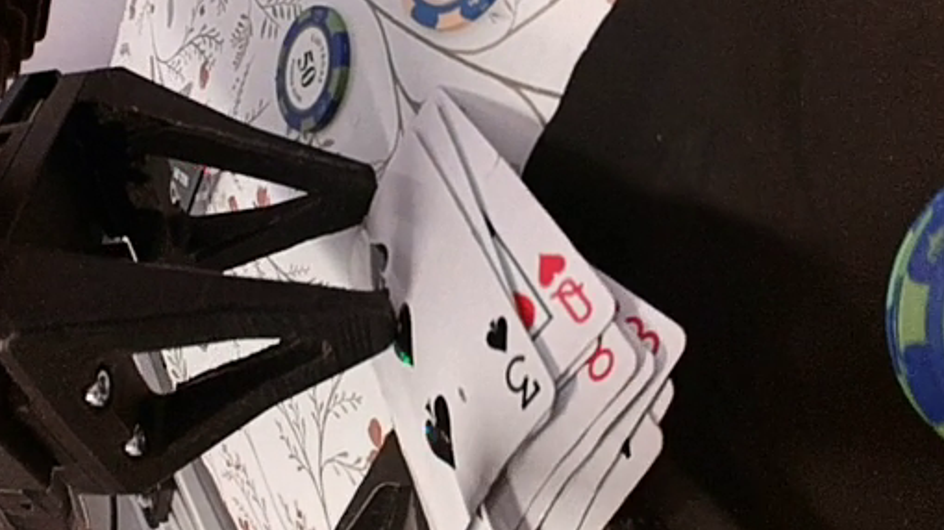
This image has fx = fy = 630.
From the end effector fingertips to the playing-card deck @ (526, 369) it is 0.9in.
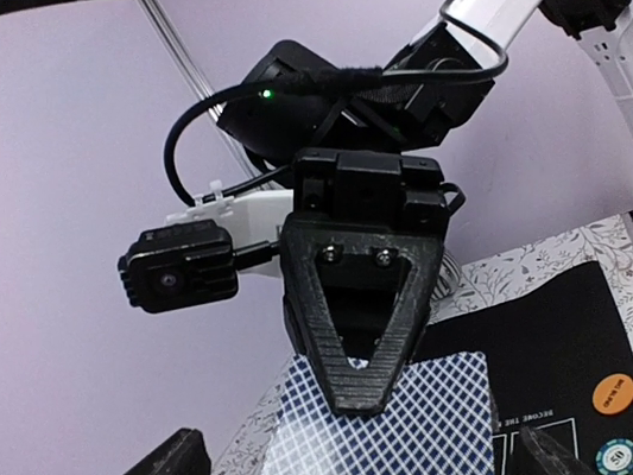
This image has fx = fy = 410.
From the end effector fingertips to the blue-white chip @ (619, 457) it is 12.5in.
